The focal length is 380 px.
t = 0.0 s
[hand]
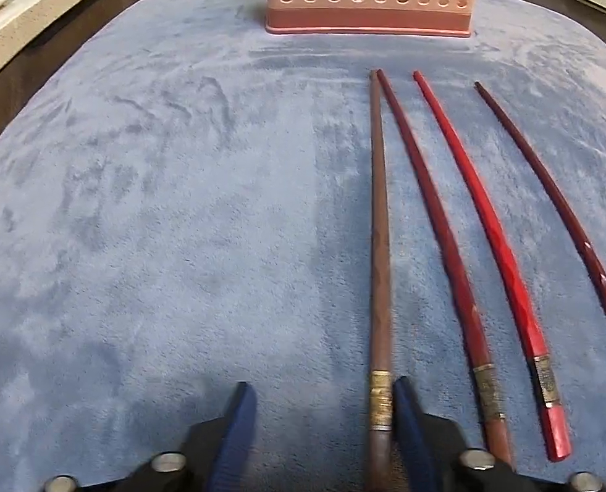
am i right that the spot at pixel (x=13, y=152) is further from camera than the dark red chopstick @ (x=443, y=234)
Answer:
yes
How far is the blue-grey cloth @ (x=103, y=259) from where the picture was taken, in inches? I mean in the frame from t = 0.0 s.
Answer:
about 6.0 in
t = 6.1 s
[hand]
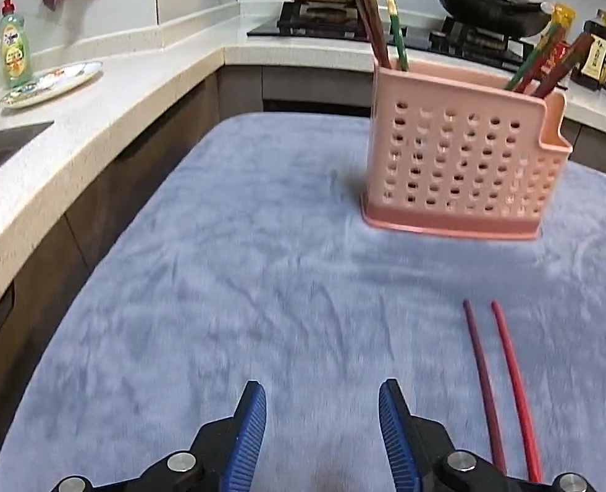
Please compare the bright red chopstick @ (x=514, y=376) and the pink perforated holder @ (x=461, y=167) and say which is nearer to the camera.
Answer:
the bright red chopstick
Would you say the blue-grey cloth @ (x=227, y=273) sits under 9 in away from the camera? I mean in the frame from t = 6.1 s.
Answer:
no
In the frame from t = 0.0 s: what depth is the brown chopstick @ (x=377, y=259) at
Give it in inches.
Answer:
about 5.8 in
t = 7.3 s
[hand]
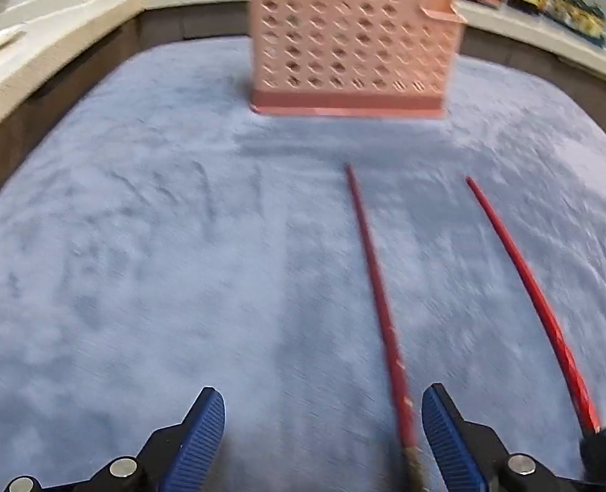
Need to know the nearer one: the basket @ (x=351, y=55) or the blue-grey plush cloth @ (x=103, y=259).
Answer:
the blue-grey plush cloth
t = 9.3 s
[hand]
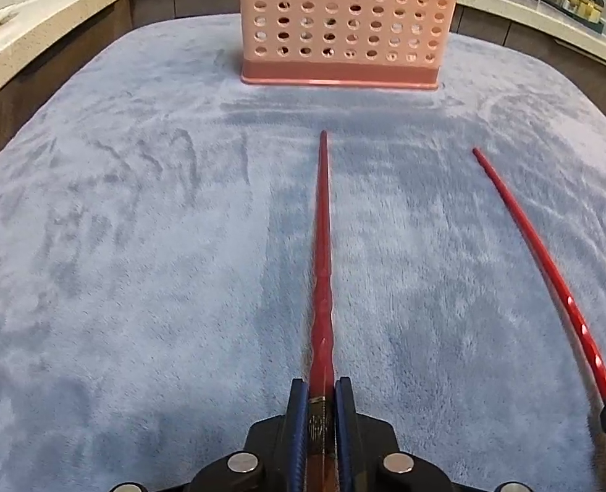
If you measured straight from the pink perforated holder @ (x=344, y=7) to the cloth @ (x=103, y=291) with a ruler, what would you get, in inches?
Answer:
about 10.6 in
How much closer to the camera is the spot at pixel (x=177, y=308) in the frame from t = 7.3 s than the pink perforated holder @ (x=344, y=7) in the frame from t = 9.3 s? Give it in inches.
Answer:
2.9 in
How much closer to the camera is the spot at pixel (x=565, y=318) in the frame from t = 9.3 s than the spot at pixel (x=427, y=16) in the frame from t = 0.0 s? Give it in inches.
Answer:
4.1 in
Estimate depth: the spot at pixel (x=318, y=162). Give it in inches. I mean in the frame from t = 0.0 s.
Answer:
about 7.2 in
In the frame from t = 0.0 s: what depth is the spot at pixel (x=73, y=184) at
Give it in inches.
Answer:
about 7.3 in
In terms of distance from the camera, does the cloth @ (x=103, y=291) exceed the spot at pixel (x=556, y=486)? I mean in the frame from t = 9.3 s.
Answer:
yes
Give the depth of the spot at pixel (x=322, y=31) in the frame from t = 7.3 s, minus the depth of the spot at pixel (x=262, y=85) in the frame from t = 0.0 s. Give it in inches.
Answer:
1.8 in
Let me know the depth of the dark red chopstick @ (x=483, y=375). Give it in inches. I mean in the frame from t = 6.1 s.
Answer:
about 8.8 in
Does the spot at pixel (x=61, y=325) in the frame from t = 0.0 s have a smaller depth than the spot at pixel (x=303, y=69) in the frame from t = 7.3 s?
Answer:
yes
